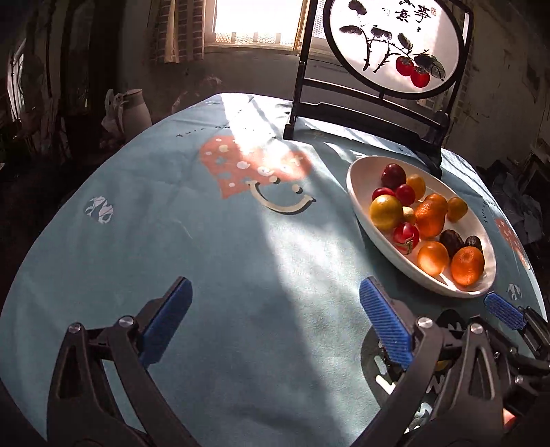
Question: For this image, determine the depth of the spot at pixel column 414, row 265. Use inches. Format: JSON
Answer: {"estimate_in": 5.7}

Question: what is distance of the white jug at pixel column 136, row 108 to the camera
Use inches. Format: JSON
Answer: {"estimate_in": 24.5}

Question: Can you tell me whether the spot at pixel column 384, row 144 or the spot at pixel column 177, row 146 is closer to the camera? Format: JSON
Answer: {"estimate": "spot at pixel column 177, row 146"}

